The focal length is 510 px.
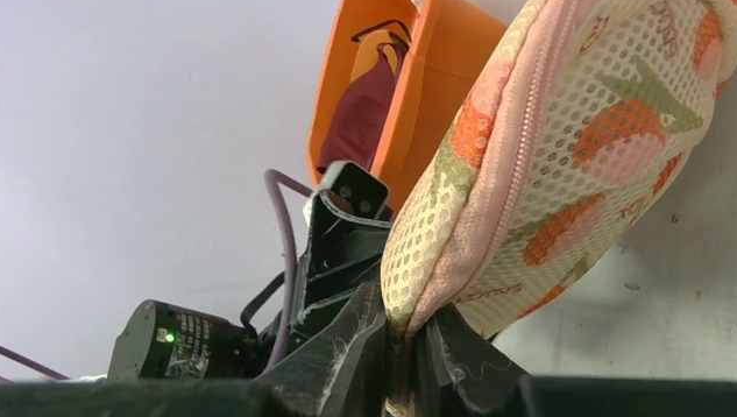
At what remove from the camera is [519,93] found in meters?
0.102

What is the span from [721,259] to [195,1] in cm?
83.5

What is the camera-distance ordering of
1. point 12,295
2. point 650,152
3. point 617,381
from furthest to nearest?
1. point 12,295
2. point 650,152
3. point 617,381

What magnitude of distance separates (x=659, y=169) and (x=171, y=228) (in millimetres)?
762

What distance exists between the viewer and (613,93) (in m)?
0.124

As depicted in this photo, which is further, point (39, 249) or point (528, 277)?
point (39, 249)

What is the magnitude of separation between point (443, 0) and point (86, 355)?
2.294 feet

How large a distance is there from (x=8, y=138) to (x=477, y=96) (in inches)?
32.71

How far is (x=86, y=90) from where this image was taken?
30.84 inches

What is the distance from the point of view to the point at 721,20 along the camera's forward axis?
0.496 feet

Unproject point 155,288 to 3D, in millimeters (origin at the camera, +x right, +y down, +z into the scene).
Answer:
(-321, 122, 788)

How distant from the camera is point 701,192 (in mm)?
241

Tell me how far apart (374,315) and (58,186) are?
78.8cm

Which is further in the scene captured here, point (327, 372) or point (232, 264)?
point (232, 264)

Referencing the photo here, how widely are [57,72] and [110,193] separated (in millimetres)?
187

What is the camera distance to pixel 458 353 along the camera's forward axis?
0.088 metres

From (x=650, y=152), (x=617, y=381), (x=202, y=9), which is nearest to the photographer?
(x=617, y=381)

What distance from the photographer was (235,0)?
0.859 meters

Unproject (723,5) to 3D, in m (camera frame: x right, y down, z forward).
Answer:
(0.109, -0.063, 0.148)

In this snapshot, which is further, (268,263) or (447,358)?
(268,263)

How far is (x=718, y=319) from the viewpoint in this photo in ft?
0.720

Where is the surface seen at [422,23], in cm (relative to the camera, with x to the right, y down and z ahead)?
(3.9, -13.2, 36.6)

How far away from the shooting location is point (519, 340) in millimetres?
362
